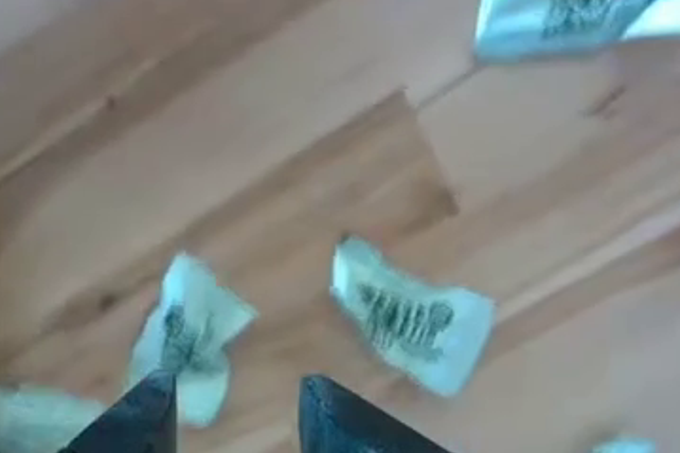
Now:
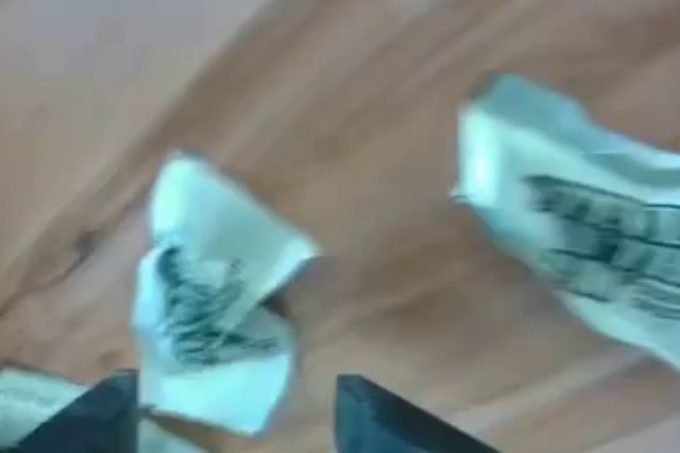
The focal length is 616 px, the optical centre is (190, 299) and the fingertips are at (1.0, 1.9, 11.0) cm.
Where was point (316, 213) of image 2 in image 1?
[256, 295]
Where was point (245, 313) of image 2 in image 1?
[212, 351]
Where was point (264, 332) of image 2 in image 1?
[219, 363]
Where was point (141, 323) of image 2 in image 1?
[144, 355]
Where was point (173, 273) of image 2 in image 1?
[172, 325]
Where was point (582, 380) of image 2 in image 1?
[376, 387]
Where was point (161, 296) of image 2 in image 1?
[163, 339]
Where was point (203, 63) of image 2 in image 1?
[209, 208]
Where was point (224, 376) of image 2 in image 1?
[191, 390]
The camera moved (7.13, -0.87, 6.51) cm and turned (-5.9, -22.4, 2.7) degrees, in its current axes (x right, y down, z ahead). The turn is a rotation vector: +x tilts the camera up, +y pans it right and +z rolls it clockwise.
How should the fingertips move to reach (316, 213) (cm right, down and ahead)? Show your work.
In image 1: (256, 295)
Lens distortion: small
Without the rotation = (256, 295) rotated by (5.9, 22.4, -2.7) degrees = (524, 216)
Shift in x = 524 - 316 = 208 px
Pixels from centre = 524 - 190 = 334 px
Depth = (focal length · move right - pixels from centre · move ahead) / shift = (616 · 7.13 - 334 · 6.51) / 208 = (4392.08 - 2174.34) / 208 = 2217.74 / 208 = 10.7 cm
Right of the camera = (x - centre x) · depth / focal length = (316 - 190) · 10.7 / 616 = 2.2 cm
Down from the camera = (y - centre y) · depth / focal length = (213 - 299) · 10.7 / 616 = -1.5 cm
Offset = (right, down, depth) - fingertips = (2.2, -1.5, 10.7) - (1.0, 1.9, 11.0) = (1.2, -3.4, -0.3) cm
Is that point where the fingertips would close? no
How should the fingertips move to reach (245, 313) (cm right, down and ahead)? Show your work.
In image 1: (212, 351)
Lens distortion: small
Without the rotation = (212, 351) rotated by (5.9, 22.4, -2.7) degrees = (471, 281)
Shift in x = 471 - 245 = 226 px
Pixels from centre = 471 - 190 = 281 px
Depth = (focal length · move right - pixels from centre · move ahead) / shift = (616 · 7.13 - 281 · 6.51) / 226 = (4392.08 - 1829.31) / 226 = 2562.77 / 226 = 11.3 cm
Right of the camera = (x - centre x) · depth / focal length = (245 - 190) · 11.3 / 616 = 1.0 cm
Down from the camera = (y - centre y) · depth / focal length = (313 - 299) · 11.3 / 616 = 0.3 cm
Offset = (right, down, depth) - fingertips = (1.0, 0.3, 11.3) - (1.0, 1.9, 11.0) = (0.0, -1.6, 0.3) cm
Is that point where the fingertips would close? maybe
